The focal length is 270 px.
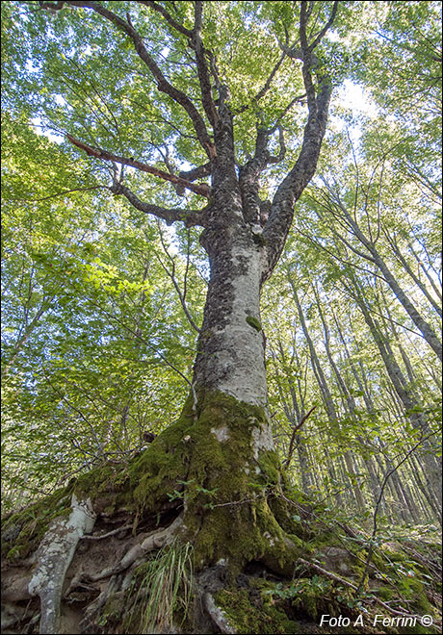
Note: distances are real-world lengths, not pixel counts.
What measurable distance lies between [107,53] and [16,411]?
7967mm

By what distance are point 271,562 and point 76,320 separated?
318 centimetres

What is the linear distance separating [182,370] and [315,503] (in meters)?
2.84

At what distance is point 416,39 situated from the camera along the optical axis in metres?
6.13

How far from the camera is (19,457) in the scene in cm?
265

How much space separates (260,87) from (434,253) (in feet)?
29.4

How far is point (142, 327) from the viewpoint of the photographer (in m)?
3.17

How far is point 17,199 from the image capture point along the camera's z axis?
16.6 feet

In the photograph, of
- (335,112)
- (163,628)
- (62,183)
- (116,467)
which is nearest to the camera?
(163,628)

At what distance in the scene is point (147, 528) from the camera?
196 centimetres

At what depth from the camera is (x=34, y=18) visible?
5.49m

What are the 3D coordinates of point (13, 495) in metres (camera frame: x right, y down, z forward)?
(-2.16, 1.85, 2.80)

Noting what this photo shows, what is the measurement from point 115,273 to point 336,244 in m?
8.02

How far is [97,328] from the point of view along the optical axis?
3.31 meters

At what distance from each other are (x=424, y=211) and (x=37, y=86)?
491 inches

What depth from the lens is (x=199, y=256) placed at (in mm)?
9867

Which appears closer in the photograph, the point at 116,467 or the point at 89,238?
the point at 116,467

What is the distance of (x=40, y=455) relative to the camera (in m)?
3.43

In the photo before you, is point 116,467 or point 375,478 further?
point 375,478

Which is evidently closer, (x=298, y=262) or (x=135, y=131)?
(x=135, y=131)

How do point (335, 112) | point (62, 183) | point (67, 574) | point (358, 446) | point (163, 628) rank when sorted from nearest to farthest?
point (163, 628), point (67, 574), point (358, 446), point (62, 183), point (335, 112)

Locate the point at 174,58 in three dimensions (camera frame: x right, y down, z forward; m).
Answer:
(-1.28, -7.12, 7.43)

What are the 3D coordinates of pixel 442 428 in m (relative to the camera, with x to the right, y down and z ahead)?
(1.19, 0.60, 1.45)
